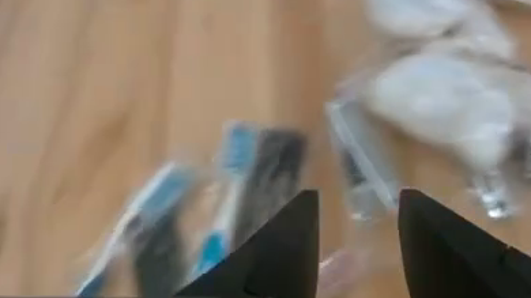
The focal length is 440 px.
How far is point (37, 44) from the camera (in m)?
0.328
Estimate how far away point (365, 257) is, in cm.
24.0
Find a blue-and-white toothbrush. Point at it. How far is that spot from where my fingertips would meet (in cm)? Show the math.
Where the fingertips would meet: at (366, 207), depth ≈ 11.0 cm
Blue-and-white toothbrush: at (166, 188), depth ≈ 26.1 cm
Forward = object depth - fingertip depth = 26.1 - 11.0 = 15.1 cm
Right of the fingertips ≈ -10.4 cm
Down from the fingertips ≈ 1.5 cm
Straight-line distance = sqrt(forward^2 + right^2 + down^2) = sqrt(15.1^2 + (-10.4)^2 + 1.5^2) = 18.4 cm
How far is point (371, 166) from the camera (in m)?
0.261
